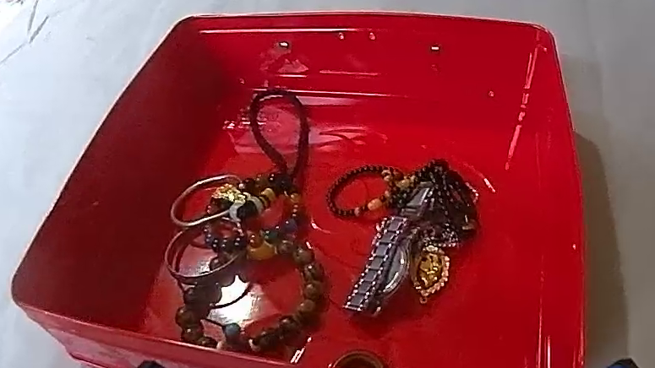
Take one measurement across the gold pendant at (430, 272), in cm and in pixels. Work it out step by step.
Actual size ≈ 2.8 cm
Opposite edges: (430, 243), (430, 297)
Size in pixels = 297 − 243 = 54 px
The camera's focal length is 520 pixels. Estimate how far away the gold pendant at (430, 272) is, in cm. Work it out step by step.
Distance from the camera = focal length × actual size ÷ size in pixels = 520 × 2.8 ÷ 54 = 27.0 cm
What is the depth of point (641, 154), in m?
0.321
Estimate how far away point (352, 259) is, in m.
0.280
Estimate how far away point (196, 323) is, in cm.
25.3
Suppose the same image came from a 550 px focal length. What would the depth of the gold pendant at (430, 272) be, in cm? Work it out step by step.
Distance from the camera = focal length × actual size ÷ size in pixels = 550 × 2.8 ÷ 54 = 28.5 cm
